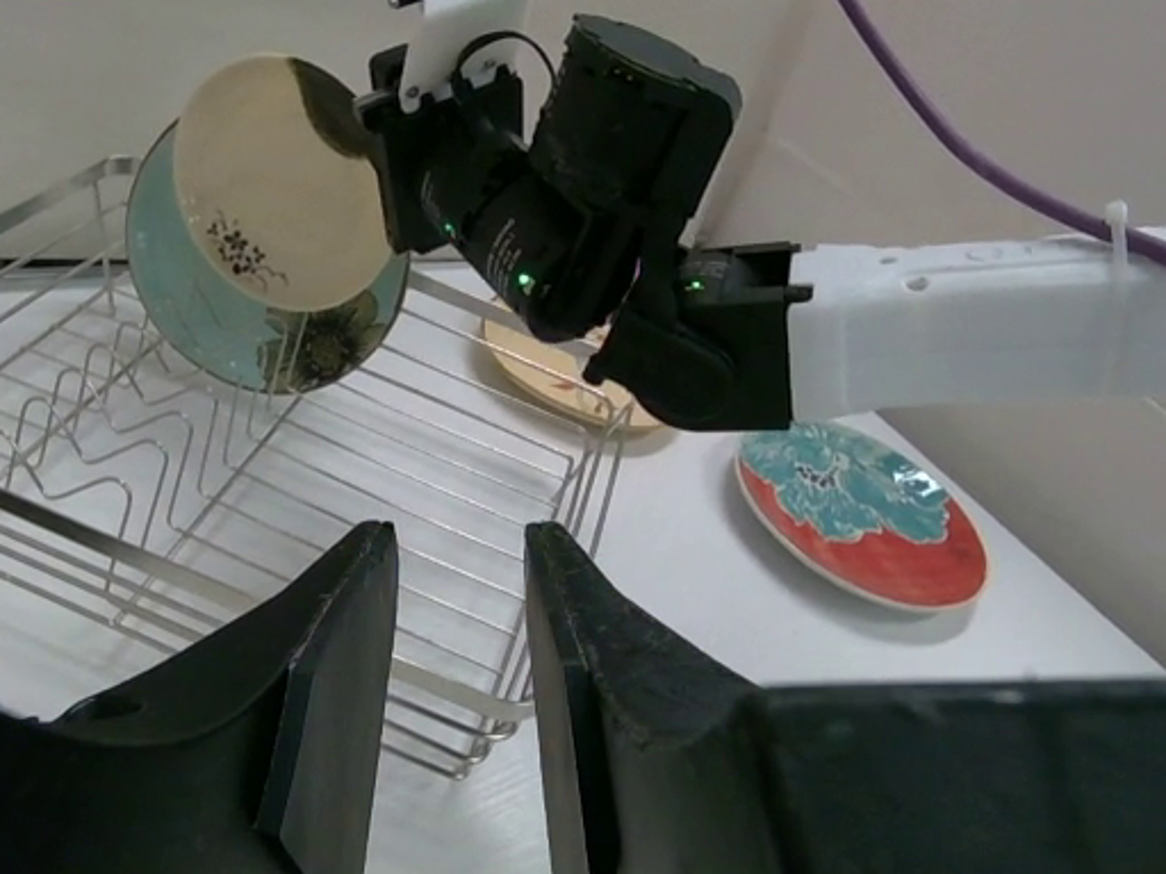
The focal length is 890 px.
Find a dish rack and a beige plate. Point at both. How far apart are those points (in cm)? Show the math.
Dish rack: pixel (21, 431), depth ≈ 54.6 cm
Beige plate: pixel (274, 169), depth ≈ 53.6 cm
Difference in the image plane ≈ 22.4 cm
Depth difference = 54.6 − 53.6 = 1.0 cm
Total distance = √(difference in the image plane² + depth difference²) = √(22.4² + 1.0²) = 22.4 cm
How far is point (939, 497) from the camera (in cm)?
76.1
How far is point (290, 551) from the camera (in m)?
0.54
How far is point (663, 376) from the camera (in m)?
0.37
